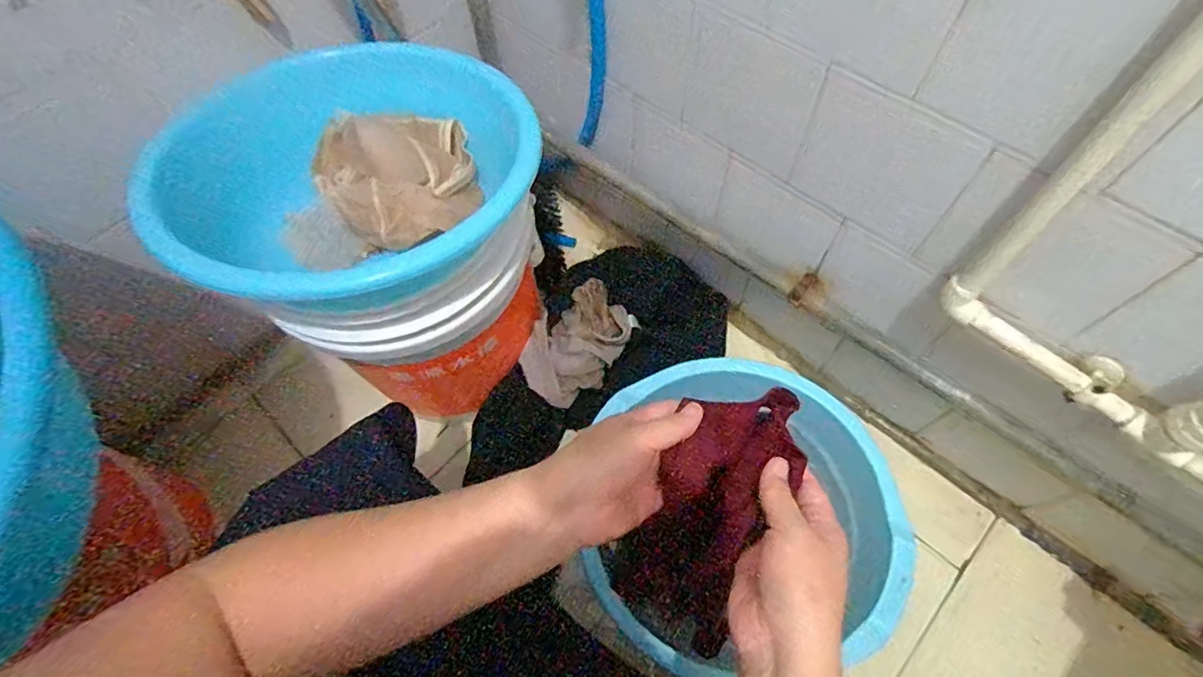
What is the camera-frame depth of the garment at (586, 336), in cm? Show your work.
Edge pixels: (529, 388), (621, 304)
Physical span across the line of sight ≈ 17.1 cm
Span in pixels = √((621 − 529)² + (388 − 304)²) = 125 px
Focal length ≈ 550 px
Distance from the camera = focal length × physical span / span in pixels = 550 × 17.1 / 125 = 75.2 cm
